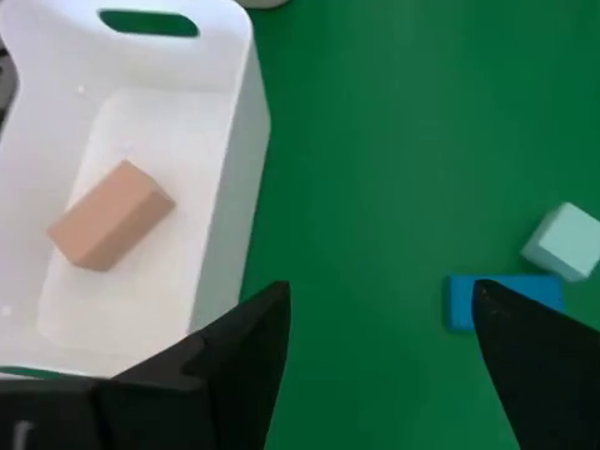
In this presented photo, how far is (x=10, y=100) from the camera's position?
306 mm

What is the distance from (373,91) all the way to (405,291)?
13.6 centimetres

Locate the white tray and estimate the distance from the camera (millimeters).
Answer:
[128, 75], 280 millimeters

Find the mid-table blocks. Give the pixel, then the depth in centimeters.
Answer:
(461, 303), 21.0 centimeters

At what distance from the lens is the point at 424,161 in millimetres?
251

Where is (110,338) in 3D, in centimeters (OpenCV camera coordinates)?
(-11.1, 6.7, 24.8)

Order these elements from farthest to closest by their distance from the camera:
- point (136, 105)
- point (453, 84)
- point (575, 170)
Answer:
point (136, 105)
point (453, 84)
point (575, 170)

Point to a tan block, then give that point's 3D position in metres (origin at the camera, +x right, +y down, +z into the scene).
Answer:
(109,216), at (-0.105, -0.004, 0.236)

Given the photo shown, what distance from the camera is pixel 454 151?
249mm

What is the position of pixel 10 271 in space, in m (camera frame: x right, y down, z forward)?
(-0.161, 0.026, 0.240)

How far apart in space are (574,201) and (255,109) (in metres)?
0.20

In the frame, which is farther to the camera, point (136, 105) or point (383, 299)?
point (136, 105)

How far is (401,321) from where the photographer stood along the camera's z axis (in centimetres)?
22.7

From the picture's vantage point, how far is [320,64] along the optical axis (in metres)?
0.28

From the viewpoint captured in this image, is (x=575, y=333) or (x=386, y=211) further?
(x=386, y=211)

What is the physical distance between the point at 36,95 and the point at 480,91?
272 mm

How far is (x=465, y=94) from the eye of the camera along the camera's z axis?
0.846 ft

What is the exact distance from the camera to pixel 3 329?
0.780 feet

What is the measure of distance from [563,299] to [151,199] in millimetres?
243

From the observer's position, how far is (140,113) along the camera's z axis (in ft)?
0.94
